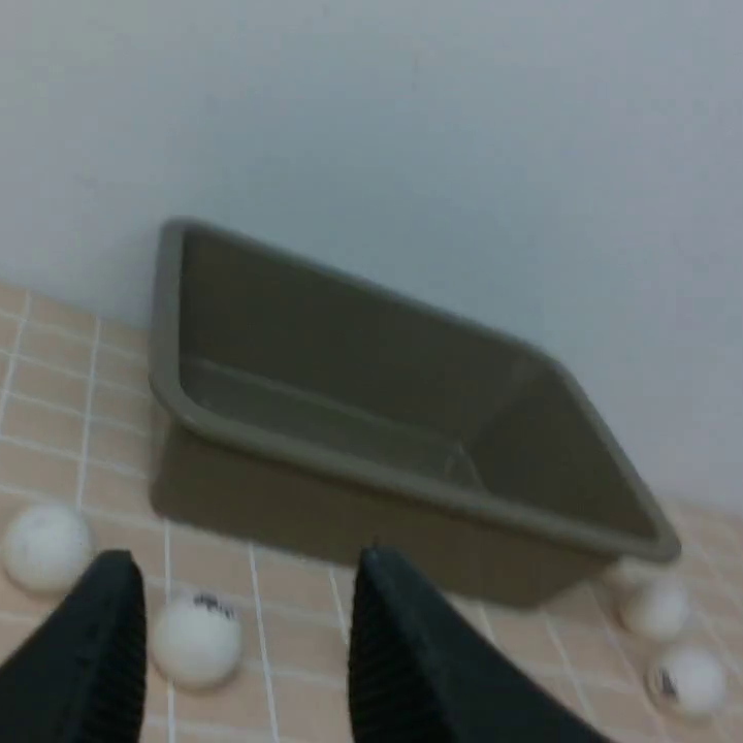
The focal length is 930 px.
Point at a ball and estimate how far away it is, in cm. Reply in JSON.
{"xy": [49, 538], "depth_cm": 39.4}
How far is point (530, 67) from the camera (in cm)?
54.5
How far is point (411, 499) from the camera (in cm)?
44.8
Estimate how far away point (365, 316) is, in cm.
61.7
